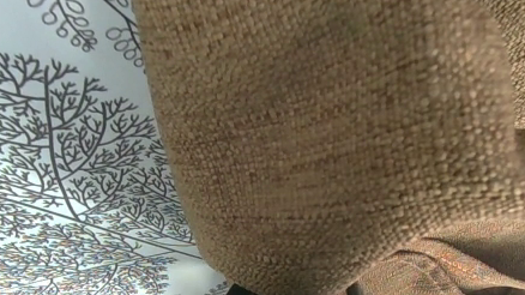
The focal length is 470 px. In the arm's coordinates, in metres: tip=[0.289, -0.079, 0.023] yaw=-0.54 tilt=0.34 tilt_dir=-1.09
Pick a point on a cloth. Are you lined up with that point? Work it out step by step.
Cloth: at (421, 112)
Where the gripper would land: (267, 249)
Offset right in the picture ≈ 0.021 m
Offset up in the picture ≈ 0.083 m
Picture right, in the arm's axes = (cos(yaw), sin(yaw)) = (cos(-0.54), sin(-0.54)) = (0.858, -0.514)
Picture up, in the arm's axes = (-sin(yaw), cos(yaw)) = (0.514, 0.858)
Move = offset right × picture right + offset up × picture up = 0.021 × (0.858, -0.514) + 0.083 × (0.514, 0.858) = (0.061, 0.060) m
Goal = tip + move = (0.289, -0.079) + (0.061, 0.060) = (0.350, -0.019) m
Length of the move = √(0.061² + 0.060²) = 0.086 m
Lined up (within 0.02 m)? 0.086 ≥ 0.02, so no
